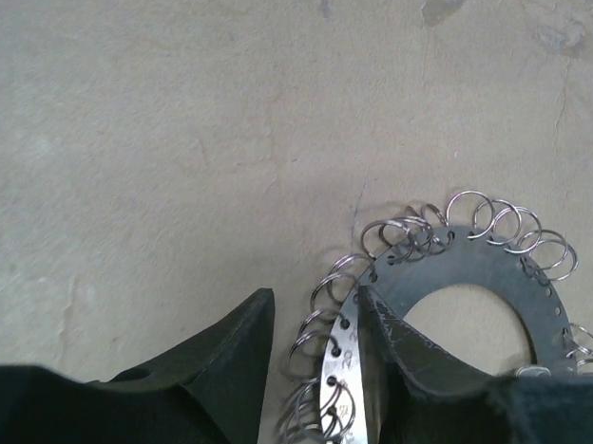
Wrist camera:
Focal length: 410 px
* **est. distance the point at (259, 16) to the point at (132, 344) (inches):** 5
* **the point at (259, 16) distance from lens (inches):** 7
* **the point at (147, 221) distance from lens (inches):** 6
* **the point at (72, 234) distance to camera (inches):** 6
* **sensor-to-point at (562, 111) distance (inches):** 9
